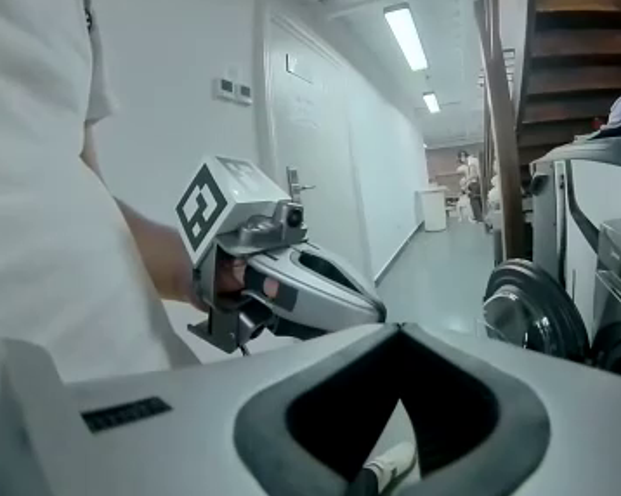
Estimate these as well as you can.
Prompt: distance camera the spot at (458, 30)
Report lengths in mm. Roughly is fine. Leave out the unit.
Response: 1857

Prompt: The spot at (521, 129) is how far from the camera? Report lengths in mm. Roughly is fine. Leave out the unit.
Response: 1316

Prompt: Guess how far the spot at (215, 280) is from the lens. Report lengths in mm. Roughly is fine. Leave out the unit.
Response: 209

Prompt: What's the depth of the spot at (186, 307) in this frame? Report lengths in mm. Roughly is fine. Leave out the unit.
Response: 962

